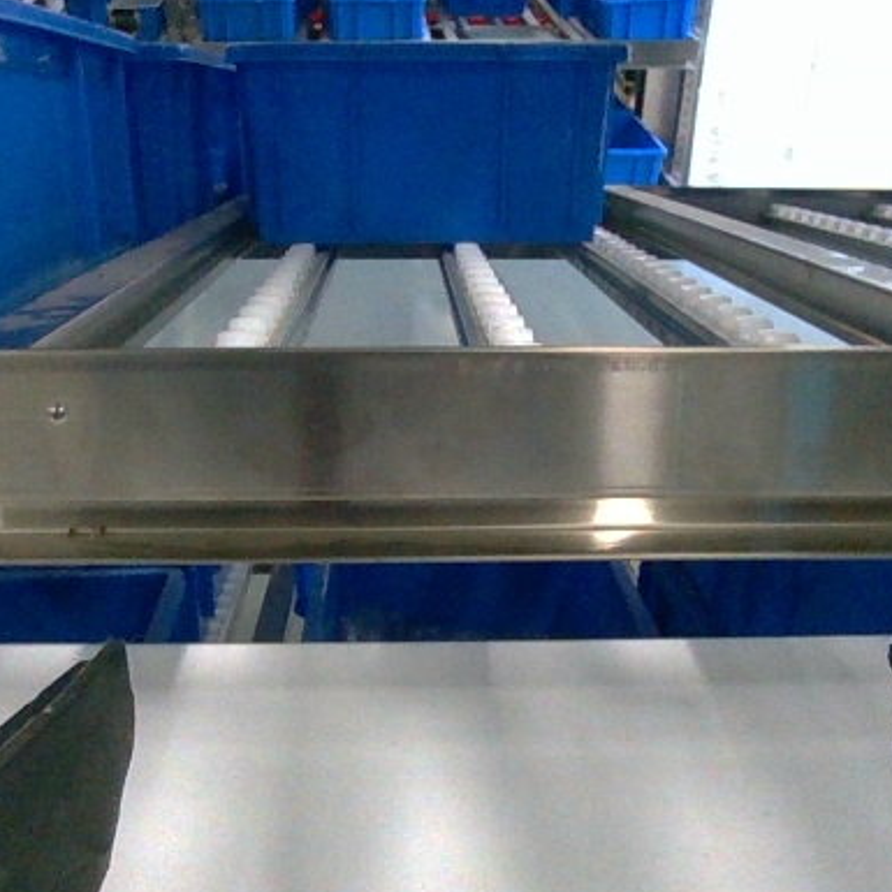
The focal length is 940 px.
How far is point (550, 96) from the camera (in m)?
0.822
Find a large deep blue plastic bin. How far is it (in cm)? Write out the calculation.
Location: (374, 140)
Opposite edges: (247, 144), (601, 141)
Size in the image = √((601 − 247)² + (144 − 141)²) = 354 px
Real size ≈ 31.8 cm
Distance = focal length × real size ÷ size in the image = 940 × 31.8 ÷ 354 = 84.4 cm
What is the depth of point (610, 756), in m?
0.427
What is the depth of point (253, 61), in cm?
79.9
